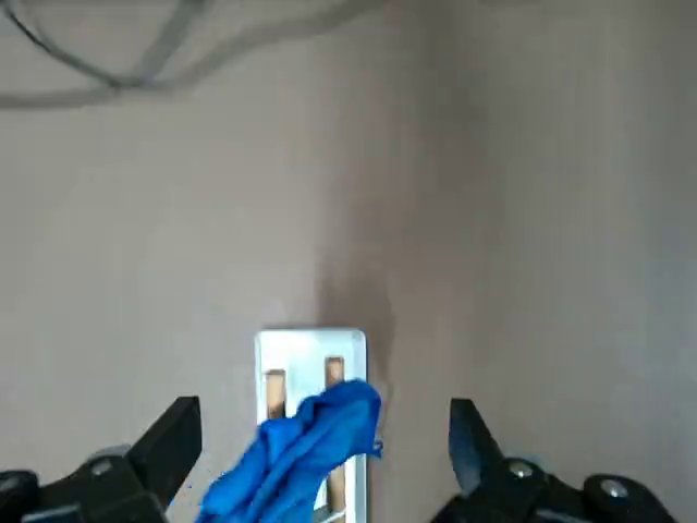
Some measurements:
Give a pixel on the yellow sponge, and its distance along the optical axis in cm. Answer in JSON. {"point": null, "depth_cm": null}
